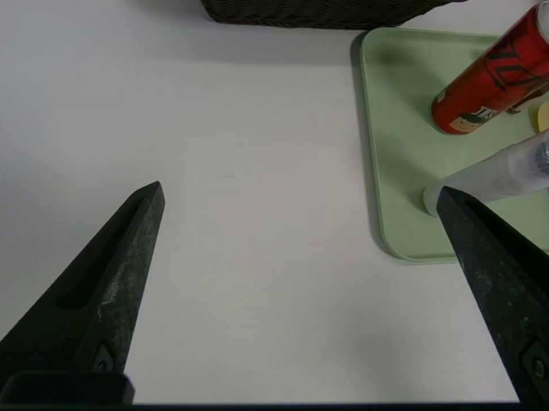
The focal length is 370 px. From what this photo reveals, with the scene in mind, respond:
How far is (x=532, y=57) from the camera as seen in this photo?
11.50 inches

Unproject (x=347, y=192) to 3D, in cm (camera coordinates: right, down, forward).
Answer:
(7.6, -1.3, 38.0)

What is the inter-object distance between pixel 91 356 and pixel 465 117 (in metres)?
0.401

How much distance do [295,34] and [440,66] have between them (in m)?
0.176

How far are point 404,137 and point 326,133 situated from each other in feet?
0.287

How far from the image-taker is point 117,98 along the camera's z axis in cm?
36.3

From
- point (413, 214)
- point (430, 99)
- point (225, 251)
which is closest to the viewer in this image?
point (225, 251)

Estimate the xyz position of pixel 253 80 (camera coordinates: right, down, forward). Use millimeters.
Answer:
(-23, -133, 392)

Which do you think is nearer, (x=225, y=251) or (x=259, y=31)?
(x=225, y=251)

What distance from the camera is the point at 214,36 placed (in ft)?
1.302

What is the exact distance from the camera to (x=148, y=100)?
14.47 inches

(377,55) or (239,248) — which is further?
(377,55)

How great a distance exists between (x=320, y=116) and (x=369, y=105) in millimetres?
53

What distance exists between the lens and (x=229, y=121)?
377 mm

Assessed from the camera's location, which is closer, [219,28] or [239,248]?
[239,248]

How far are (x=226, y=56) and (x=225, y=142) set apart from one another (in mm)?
99

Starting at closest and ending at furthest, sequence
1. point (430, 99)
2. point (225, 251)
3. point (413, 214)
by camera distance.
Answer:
point (225, 251) → point (413, 214) → point (430, 99)

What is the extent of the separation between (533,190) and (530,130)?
0.208 meters

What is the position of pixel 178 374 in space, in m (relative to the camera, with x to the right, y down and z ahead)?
(-0.083, 0.146, 0.314)

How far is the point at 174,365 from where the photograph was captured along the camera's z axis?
1.033 feet

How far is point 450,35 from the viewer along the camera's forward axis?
438mm

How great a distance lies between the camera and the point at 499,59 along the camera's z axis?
314mm

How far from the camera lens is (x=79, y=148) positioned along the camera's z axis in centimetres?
34.5
